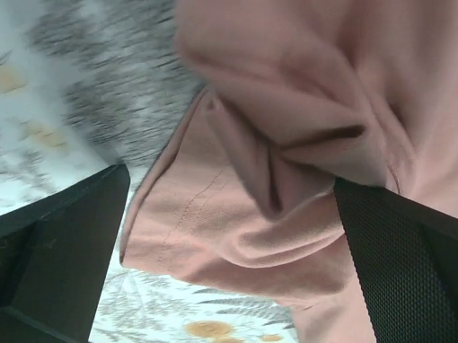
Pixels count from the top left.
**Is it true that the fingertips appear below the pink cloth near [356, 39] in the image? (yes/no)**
Yes.

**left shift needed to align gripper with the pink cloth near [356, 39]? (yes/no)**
No.

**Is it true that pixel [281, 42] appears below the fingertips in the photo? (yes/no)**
No.

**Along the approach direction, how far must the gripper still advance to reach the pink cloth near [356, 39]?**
0.3 inches.

